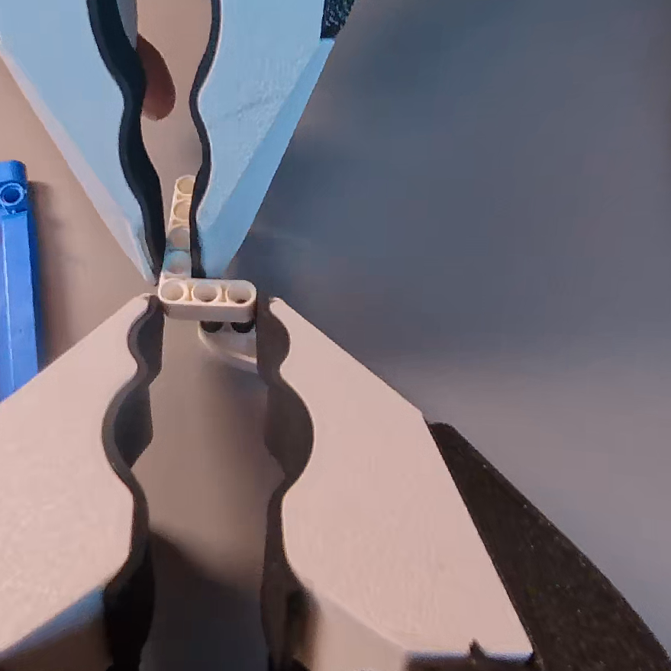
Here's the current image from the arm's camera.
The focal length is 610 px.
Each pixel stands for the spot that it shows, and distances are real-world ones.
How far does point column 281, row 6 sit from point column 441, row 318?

about 3.7 inches

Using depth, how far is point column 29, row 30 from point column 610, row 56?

about 7.3 inches

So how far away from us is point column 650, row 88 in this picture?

about 8.7 inches

